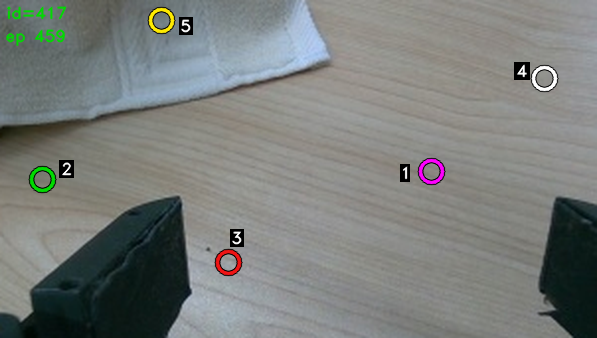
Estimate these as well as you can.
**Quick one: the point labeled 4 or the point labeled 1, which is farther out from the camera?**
the point labeled 4

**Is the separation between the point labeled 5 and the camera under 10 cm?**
no

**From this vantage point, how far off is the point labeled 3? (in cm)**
~14.4 cm

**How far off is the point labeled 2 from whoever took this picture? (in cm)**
~17.4 cm

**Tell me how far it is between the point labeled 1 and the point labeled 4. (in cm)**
~7.8 cm

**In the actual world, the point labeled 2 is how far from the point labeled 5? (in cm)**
~8.8 cm

